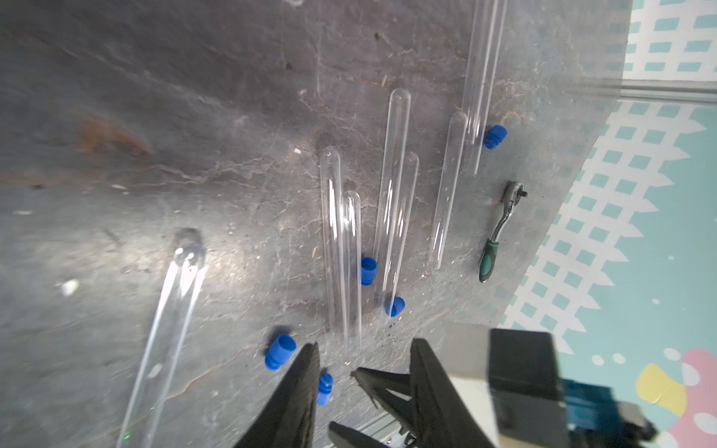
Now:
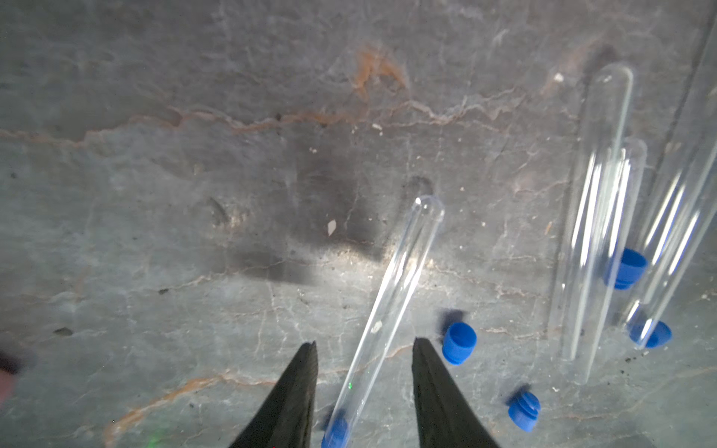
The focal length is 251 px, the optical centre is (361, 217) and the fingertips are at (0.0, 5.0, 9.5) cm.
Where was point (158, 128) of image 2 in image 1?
out of view
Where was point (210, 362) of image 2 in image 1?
out of view
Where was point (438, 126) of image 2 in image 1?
[194, 185]
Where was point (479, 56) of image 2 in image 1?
[225, 133]
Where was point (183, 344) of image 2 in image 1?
out of view
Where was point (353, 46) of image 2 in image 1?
[69, 114]
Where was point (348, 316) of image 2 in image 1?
[115, 371]
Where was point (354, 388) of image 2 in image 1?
[136, 440]
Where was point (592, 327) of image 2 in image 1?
[357, 313]
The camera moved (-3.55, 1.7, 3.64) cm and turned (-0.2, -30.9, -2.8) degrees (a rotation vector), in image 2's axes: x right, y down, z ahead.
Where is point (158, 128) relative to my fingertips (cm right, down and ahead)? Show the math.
In image 1: out of view, so can't triangulate
Depth by eye ≈ 8.1 cm
Right of the camera ≈ -6.6 cm
Down from the camera ≈ -2.7 cm
From the fingertips = (right, down, depth) - fingertips = (-6.6, -2.7, 8.1) - (0.0, 5.0, 9.5) = (-6.6, -7.7, -1.4) cm
Between the fingers? no
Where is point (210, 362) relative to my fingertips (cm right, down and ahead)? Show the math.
In image 1: out of view, so can't triangulate
Depth by eye ≈ 12.1 cm
Right of the camera ≈ -7.3 cm
Down from the camera ≈ 6.6 cm
From the fingertips = (right, down, depth) - fingertips = (-7.3, 6.6, 12.1) - (0.0, 5.0, 9.5) = (-7.3, 1.6, 2.6) cm
Between the fingers? no
